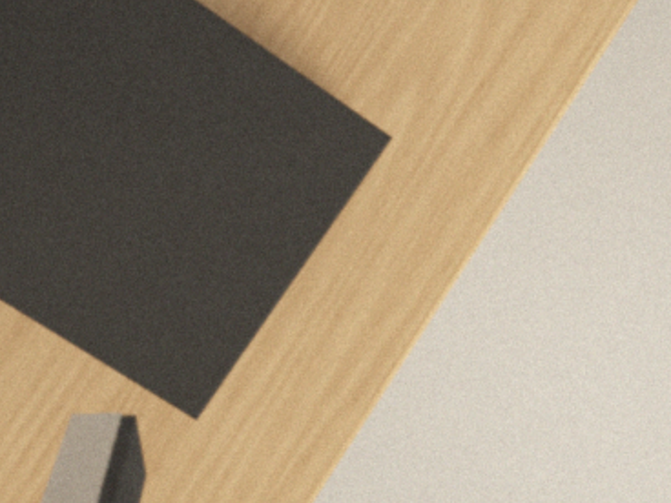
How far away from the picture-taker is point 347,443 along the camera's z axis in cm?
23.4

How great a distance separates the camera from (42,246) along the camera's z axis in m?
0.173

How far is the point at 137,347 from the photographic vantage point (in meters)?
0.178

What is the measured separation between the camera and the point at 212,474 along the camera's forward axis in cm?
23.2

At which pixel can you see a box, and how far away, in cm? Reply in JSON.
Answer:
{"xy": [73, 133], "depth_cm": 16.9}

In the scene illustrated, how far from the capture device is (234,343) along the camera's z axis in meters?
0.179

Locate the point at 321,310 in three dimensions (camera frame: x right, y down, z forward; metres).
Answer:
(-0.003, 0.015, 0.226)

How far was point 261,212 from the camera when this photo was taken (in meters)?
0.174

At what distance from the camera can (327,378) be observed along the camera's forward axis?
0.229m

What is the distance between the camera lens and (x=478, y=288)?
118.1cm
